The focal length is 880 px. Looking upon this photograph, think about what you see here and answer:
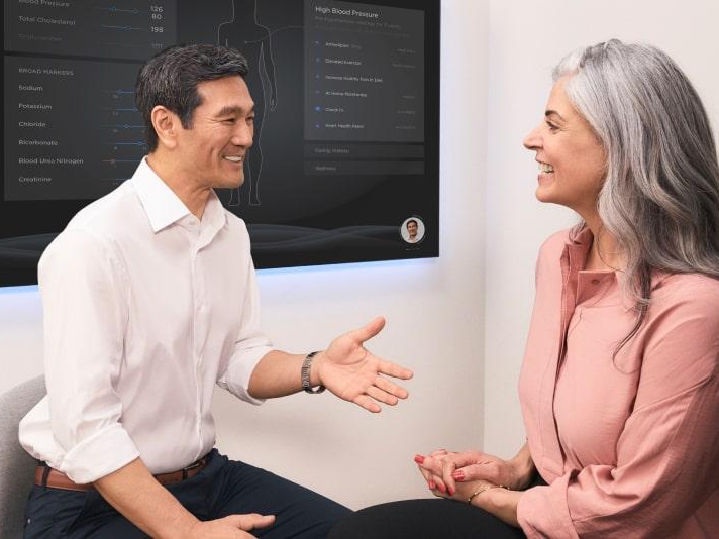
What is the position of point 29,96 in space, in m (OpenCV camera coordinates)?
(-0.95, -0.50, 2.55)

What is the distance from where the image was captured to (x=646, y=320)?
162 centimetres

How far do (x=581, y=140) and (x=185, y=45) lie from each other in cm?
95

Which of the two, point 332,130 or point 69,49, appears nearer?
point 69,49

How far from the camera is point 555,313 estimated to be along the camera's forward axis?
1.88 meters

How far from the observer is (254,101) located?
9.79 feet

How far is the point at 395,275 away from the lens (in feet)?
11.3

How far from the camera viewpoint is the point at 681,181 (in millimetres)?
1685

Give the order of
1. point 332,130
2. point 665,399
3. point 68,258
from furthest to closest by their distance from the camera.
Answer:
1. point 332,130
2. point 68,258
3. point 665,399

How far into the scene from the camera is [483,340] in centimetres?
372

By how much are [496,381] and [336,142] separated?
123 centimetres

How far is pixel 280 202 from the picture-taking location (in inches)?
121

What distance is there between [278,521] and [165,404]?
0.40m

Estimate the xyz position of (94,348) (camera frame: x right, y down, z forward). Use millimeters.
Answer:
(-536, 160, 1798)

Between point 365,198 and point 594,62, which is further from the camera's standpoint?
point 365,198

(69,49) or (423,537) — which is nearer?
(423,537)

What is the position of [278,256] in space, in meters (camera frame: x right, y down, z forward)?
(-0.28, -0.04, 3.05)

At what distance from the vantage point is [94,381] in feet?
5.86

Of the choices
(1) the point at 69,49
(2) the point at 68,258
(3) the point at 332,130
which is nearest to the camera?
(2) the point at 68,258

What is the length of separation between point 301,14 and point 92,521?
1884mm

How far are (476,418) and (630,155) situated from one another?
2.20 meters

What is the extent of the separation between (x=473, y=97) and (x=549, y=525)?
2242 millimetres

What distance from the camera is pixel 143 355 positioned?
6.42 feet
